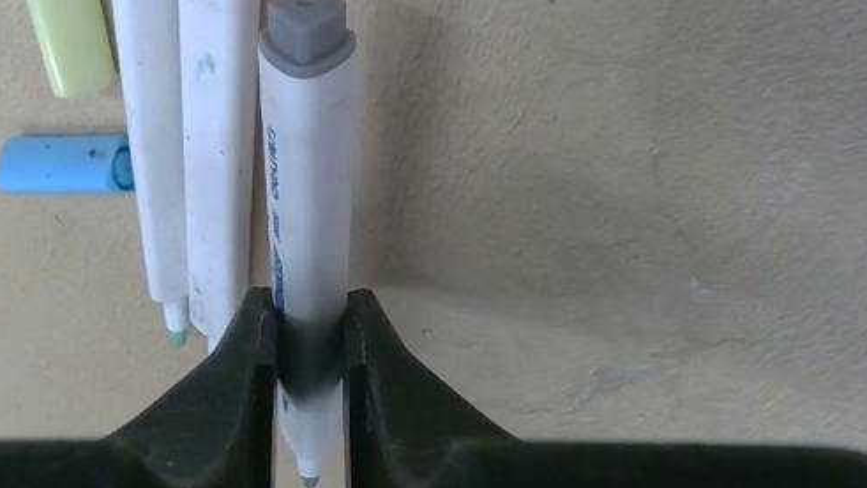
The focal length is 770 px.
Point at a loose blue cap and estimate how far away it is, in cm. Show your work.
Pixel: (60, 165)
Opposite edges: (63, 133), (63, 193)
Apparent size = 193 - 133 = 60 px
True size ≈ 1.2 cm
Distance from the camera = focal length · true size / apparent size = 770 · 1.2 / 60 = 15.4 cm
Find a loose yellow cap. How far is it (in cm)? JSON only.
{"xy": [60, 6], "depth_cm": 12.9}
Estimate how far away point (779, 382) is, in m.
0.135
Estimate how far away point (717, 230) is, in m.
0.122
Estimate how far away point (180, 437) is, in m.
0.079
